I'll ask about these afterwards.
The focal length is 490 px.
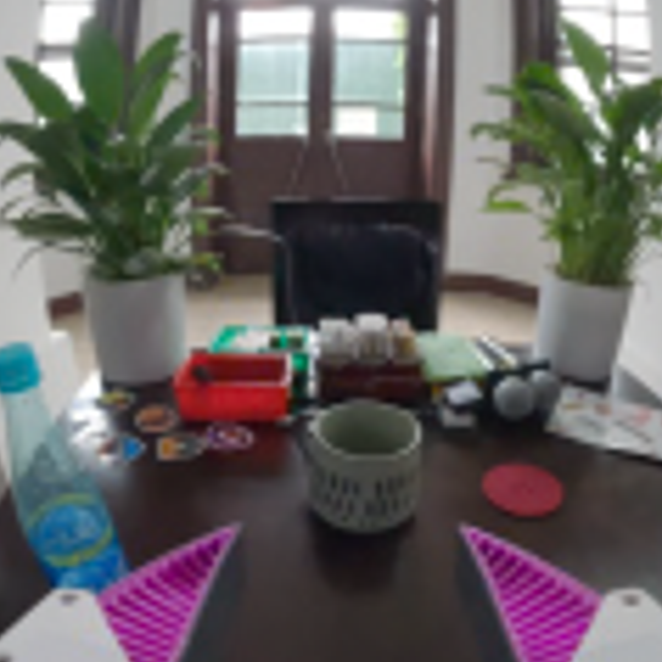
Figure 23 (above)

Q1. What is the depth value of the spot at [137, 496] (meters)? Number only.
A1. 0.45

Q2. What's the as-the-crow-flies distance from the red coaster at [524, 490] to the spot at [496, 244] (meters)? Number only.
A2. 3.28

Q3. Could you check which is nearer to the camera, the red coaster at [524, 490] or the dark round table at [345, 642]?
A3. dark round table

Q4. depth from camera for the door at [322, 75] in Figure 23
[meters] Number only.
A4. 3.29

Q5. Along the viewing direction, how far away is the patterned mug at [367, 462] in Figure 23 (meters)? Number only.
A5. 0.39

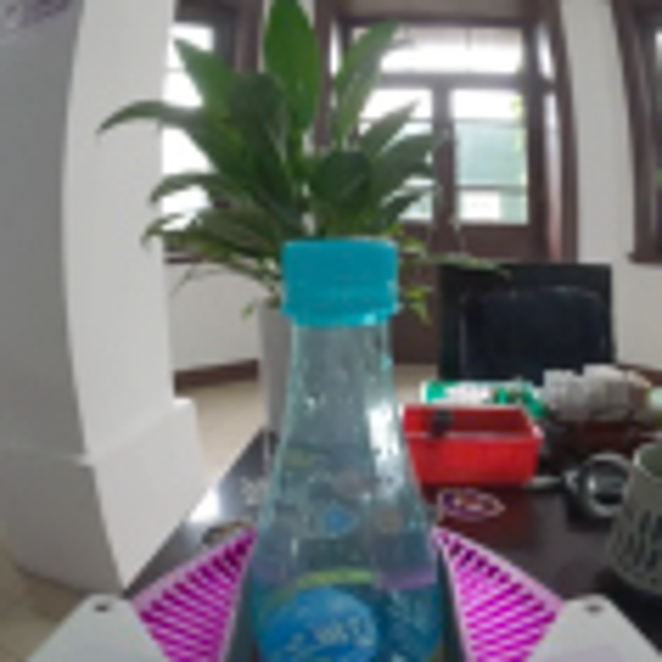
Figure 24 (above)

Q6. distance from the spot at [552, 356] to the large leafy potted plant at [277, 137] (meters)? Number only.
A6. 0.79

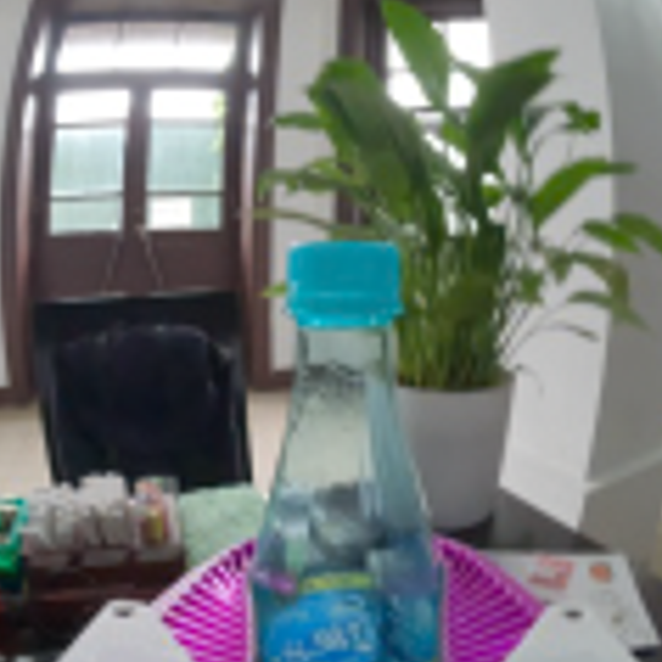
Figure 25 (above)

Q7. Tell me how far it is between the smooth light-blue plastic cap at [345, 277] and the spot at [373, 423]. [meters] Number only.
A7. 0.03

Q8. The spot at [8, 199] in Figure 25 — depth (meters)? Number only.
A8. 2.52

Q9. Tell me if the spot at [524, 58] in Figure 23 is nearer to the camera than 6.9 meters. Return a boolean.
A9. True

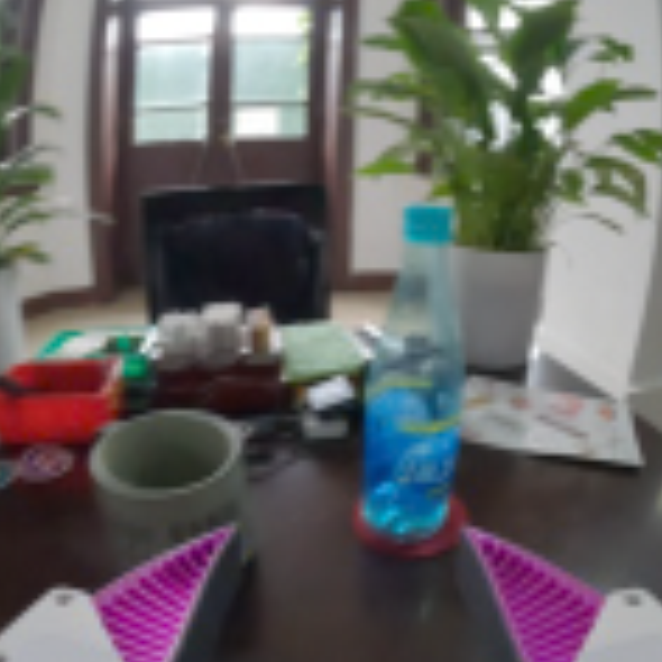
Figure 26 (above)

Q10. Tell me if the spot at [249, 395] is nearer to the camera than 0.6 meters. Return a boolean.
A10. True

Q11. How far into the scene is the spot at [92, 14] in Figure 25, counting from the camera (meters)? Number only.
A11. 2.66

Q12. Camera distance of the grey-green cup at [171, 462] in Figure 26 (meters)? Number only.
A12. 0.27

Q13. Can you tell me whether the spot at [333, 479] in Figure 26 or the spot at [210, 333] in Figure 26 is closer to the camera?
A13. spot at [333, 479] in Figure 26

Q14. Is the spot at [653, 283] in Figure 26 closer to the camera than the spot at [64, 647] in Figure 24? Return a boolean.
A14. False

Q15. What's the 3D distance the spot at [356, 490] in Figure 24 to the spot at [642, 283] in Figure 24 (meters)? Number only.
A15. 3.57

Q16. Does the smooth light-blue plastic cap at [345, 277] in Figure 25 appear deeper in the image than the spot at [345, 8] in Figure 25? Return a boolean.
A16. False

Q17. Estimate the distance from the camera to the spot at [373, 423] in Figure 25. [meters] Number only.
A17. 0.11

